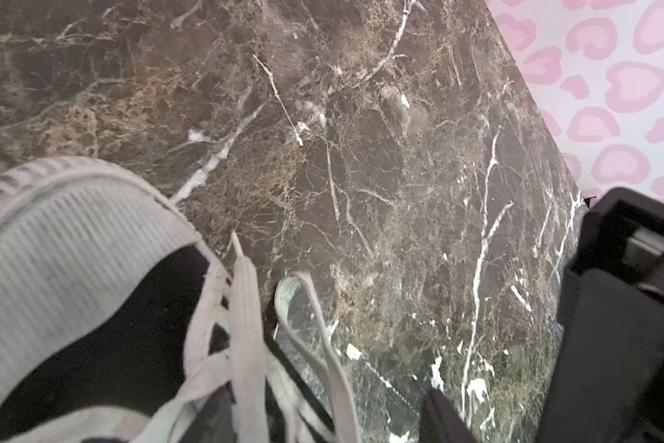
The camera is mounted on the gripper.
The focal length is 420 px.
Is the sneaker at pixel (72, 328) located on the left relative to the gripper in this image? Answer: Yes.
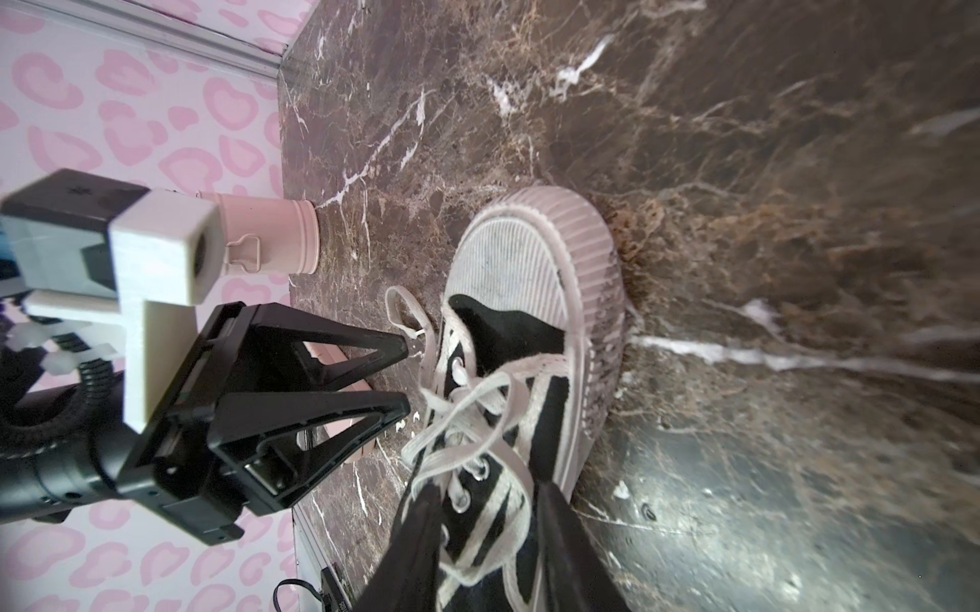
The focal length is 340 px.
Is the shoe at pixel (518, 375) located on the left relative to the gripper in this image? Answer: No.
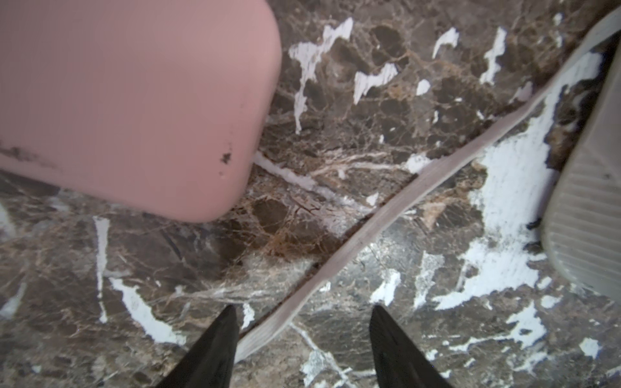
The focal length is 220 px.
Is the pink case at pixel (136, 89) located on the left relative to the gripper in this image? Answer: Yes.
